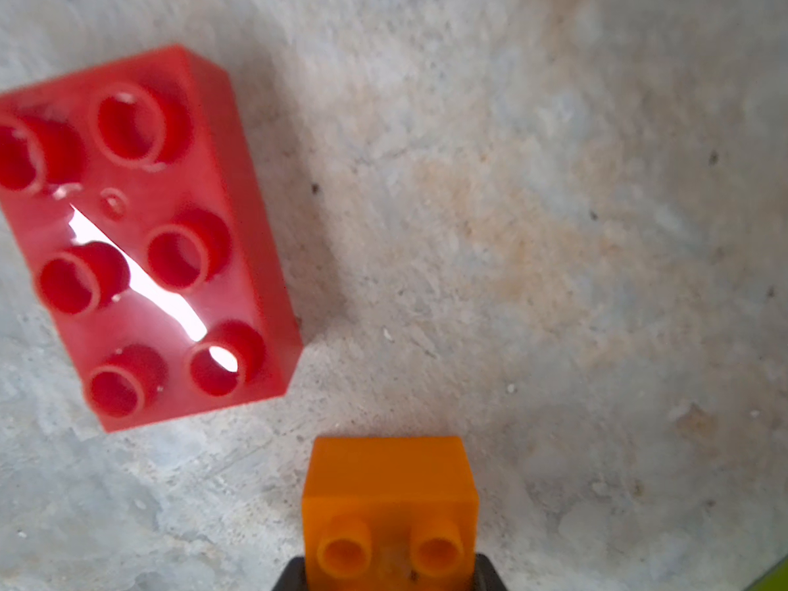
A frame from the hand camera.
(1) If the gripper were lined up over the orange lego brick at (387, 506) but meant to reach the red brick at (132, 240), which way should it shift in the image, left or right?
Solution: left
(2) If the orange lego brick at (387, 506) and the red brick at (132, 240) got mixed up and traded places, where would the orange lego brick at (387, 506) sit relative to the red brick at (132, 240) afterward, left or right?
Solution: left
(3) Suppose the picture is drawn on a screen starting at its top row. Which shows up first, the orange lego brick at (387, 506) or the red brick at (132, 240)?
Solution: the red brick
(4) Trimming the picture strip by strip from its bottom, does the red brick at (132, 240) survive longer than the orange lego brick at (387, 506)?
Solution: yes
